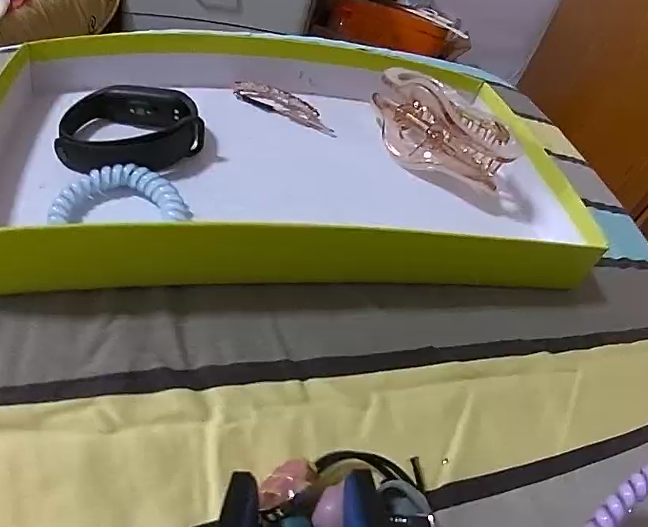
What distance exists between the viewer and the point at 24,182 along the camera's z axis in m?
0.179

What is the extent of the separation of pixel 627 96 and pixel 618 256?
70.2cm

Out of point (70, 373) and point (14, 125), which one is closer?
point (70, 373)

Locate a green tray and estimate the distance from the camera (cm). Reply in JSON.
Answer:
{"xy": [259, 259], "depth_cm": 16.2}

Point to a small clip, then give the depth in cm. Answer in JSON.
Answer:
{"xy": [282, 105], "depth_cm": 25.6}

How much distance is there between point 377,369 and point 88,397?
0.096 meters

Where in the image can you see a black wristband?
(128,129)

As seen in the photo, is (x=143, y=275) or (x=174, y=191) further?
(x=174, y=191)

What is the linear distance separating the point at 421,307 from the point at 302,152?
9.8 cm

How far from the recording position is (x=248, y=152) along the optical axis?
0.737 ft

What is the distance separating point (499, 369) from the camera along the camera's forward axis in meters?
0.180

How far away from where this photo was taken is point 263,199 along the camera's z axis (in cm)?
20.4

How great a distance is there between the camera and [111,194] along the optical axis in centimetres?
18.2

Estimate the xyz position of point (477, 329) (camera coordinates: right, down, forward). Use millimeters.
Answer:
(63, 25, 191)

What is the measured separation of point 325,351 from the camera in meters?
0.164

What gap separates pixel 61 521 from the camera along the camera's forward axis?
104mm

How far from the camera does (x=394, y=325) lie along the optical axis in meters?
0.180

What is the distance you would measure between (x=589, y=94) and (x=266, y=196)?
0.991 metres

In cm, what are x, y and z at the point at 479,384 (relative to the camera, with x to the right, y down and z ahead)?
(5.9, 4.4, 17.3)

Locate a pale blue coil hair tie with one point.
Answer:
(120, 196)

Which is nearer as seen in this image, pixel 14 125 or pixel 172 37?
pixel 14 125
